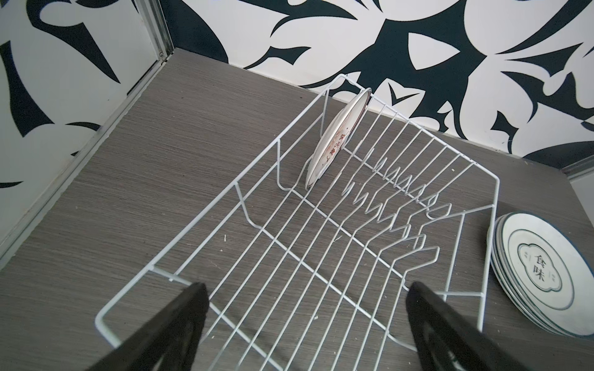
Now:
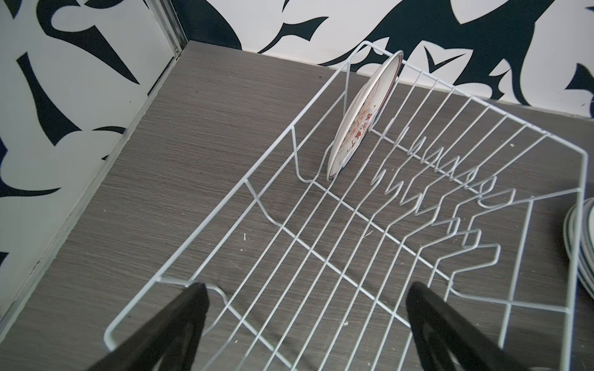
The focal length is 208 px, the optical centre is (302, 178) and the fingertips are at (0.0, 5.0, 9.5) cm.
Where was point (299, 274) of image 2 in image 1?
[275, 273]
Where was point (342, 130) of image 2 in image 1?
[320, 146]
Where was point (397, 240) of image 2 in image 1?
[361, 243]
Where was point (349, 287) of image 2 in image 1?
[320, 285]
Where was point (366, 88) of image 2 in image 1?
[342, 113]
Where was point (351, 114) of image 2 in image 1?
[329, 134]
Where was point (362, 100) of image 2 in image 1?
[339, 123]
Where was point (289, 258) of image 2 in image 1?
[267, 259]
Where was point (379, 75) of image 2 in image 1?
[353, 104]
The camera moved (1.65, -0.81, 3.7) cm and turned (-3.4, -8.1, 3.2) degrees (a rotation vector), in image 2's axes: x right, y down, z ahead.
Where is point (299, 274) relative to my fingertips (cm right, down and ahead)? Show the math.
In image 1: (275, 273)
Lens distortion: small
With the camera's turn undone = (275, 273) rotated by (3.4, 8.1, -3.2) degrees = (310, 258)
Disparity in y = 258 - 274 = -16 px
Pixels from centre = 258 - 178 = 80 px
Depth = (focal length · move down - pixels from centre · move ahead) / disparity = (208 · (-0.81) - 80 · 3.7) / (-16) = (-168.48 - 296) / (-16) = -464.48 / (-16) = 29.0 cm
Right of the camera ≈ -0.5 cm
Down from the camera ≈ 12.6 cm
From the fingertips = (right, down, depth) - fingertips = (-0.5, 12.6, 29.0) - (0.0, 5.0, 9.5) = (-0.5, 7.6, 19.5) cm
Between the fingers? no
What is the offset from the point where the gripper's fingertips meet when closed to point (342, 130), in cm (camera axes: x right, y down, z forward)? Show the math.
In image 1: (320, 146)
Lens distortion: small
With the camera's turn undone = (320, 146) rotated by (3.4, 8.1, -3.2) degrees = (348, 131)
Disparity in x = 348 - 342 = 6 px, too small to triangulate
Depth ≈ 22.2 cm
Right of the camera ≈ 4.2 cm
Down from the camera ≈ -4.9 cm
From the fingertips = (right, down, depth) - fingertips = (4.2, -4.9, 22.2) - (0.0, 5.0, 9.5) = (4.2, -9.9, 12.7) cm
Between the fingers? no
